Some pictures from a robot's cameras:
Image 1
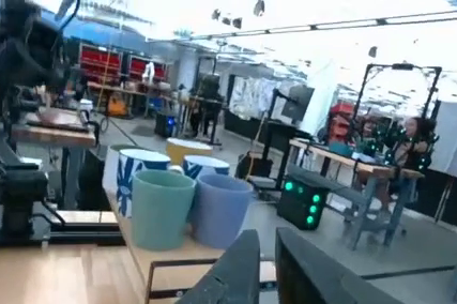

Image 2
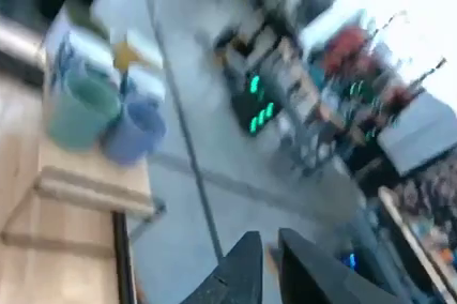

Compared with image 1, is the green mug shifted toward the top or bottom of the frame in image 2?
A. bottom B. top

B

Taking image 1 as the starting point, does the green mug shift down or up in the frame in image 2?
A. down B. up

B

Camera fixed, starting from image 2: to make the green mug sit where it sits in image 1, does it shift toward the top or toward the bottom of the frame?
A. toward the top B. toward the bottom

B

